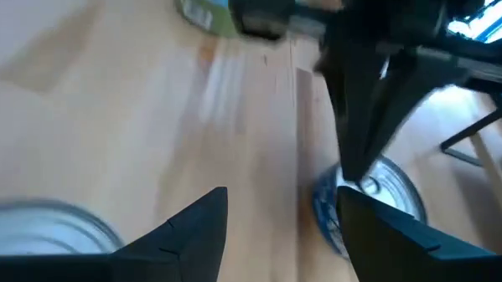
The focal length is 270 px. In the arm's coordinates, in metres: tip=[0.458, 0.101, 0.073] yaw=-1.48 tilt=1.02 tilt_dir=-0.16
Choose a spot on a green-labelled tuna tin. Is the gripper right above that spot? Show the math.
Green-labelled tuna tin: at (207, 13)
Where the gripper would land: (229, 248)
Error right in the picture ≈ -0.043 m
Error up in the picture ≈ 0.201 m
Picture right, in the arm's axes = (cos(yaw), sin(yaw)) = (cos(-1.48), sin(-1.48)) = (0.091, -0.996)
Picture up, in the arm's axes = (-sin(yaw), cos(yaw)) = (0.996, 0.091)
Move = error right × picture right + error up × picture up = -0.043 × (0.091, -0.996) + 0.201 × (0.996, 0.091) = (0.196, 0.061) m
Target = tip + move = (0.458, 0.101) + (0.196, 0.061) = (0.654, 0.162) m
Distance to move = √(0.196² + 0.061²) = 0.205 m
Lined up (within 0.02 m)? 0.205 ≥ 0.02, so no
